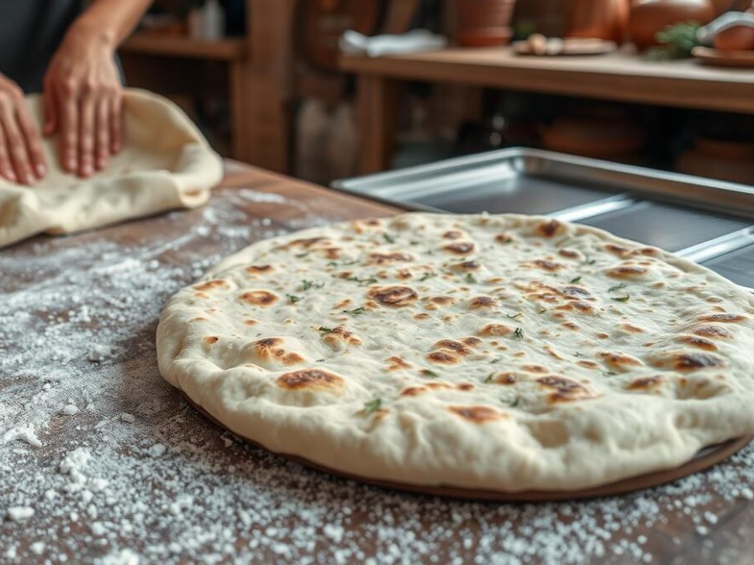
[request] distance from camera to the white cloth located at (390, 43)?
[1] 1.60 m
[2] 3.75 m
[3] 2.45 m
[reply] 3
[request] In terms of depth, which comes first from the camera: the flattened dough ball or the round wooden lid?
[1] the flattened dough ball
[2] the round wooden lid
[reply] 1
